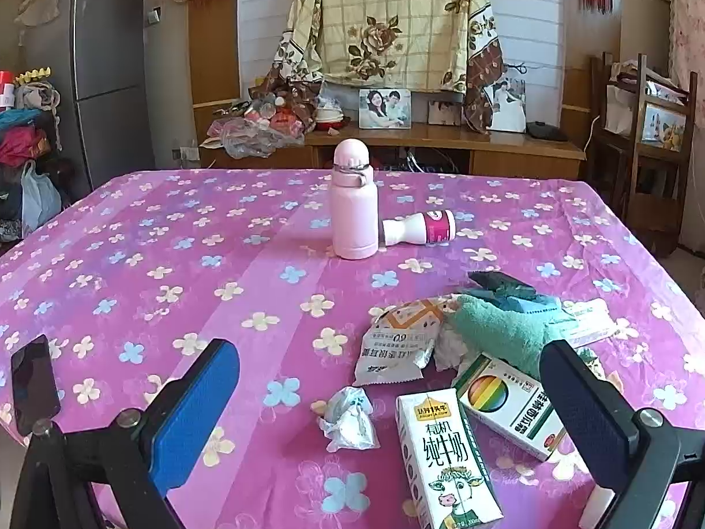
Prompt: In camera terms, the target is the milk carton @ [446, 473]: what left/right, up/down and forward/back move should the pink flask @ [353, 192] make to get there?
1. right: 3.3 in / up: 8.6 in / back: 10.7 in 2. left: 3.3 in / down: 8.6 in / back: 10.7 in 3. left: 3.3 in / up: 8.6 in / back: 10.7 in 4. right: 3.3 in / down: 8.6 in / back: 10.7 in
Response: 4.

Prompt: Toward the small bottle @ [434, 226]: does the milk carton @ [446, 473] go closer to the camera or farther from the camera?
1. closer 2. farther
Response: 2.

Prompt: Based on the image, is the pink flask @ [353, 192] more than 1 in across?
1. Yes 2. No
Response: 1.

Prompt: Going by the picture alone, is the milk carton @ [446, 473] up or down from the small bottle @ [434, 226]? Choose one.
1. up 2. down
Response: 2.

